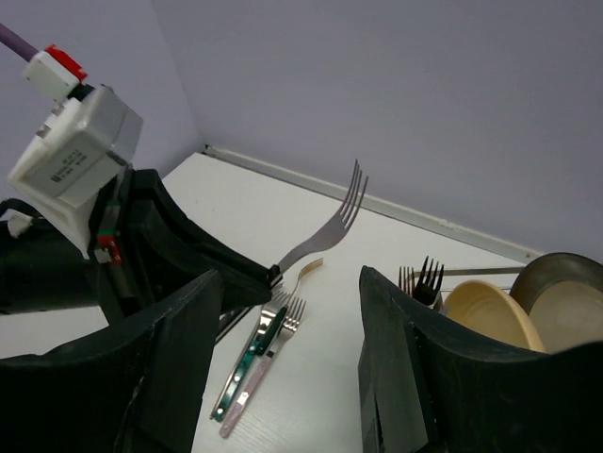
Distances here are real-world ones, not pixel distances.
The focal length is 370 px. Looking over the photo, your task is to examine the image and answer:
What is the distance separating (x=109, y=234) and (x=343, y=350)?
0.419 metres

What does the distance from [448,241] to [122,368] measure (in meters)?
0.644

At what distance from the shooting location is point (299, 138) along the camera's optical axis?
0.758 m

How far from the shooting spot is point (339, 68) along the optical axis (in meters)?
0.594

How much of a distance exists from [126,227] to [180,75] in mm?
743

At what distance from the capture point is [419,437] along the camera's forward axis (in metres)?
0.074

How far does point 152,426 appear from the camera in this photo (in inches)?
3.21

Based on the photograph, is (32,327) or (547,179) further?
(32,327)

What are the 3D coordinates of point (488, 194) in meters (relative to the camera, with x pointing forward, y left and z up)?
(0.607, -0.304, 0.056)

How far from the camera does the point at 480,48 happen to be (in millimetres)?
464

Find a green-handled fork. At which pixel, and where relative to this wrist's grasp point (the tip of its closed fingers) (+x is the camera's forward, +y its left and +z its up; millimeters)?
(247, 357), offset (384, 75, -165)

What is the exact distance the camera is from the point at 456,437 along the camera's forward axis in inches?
2.43

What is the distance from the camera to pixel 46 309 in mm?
217

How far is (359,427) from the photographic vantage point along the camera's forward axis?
0.463 meters

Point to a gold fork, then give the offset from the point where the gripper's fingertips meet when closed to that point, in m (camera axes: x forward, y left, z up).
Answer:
(306, 268), offset (0.486, -0.011, -0.048)

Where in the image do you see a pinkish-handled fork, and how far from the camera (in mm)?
(256,379), 516 mm

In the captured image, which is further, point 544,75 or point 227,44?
point 227,44

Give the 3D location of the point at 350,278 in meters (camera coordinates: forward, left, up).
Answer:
(0.616, -0.078, -0.082)

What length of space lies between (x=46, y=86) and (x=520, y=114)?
0.529 meters

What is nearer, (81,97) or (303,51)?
(81,97)
